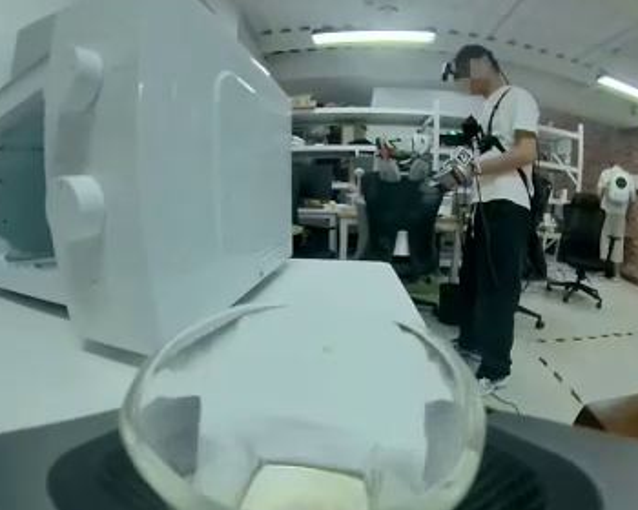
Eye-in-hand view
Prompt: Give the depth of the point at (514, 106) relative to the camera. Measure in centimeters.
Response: Roughly 99.5 cm

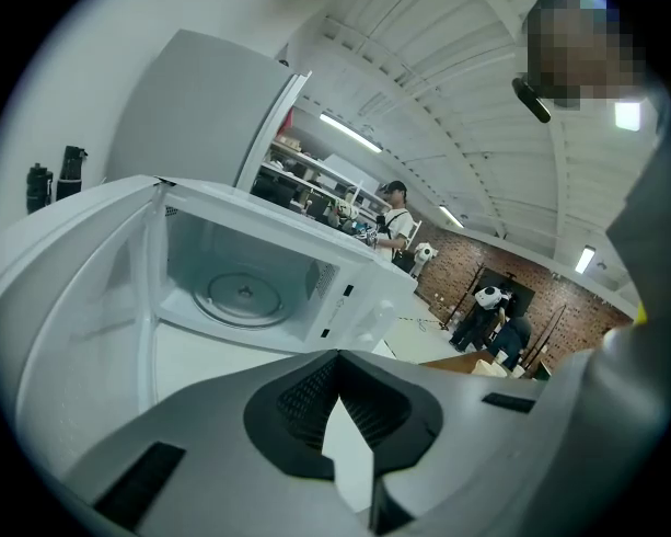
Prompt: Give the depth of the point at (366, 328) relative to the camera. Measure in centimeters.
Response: Roughly 28.1 cm

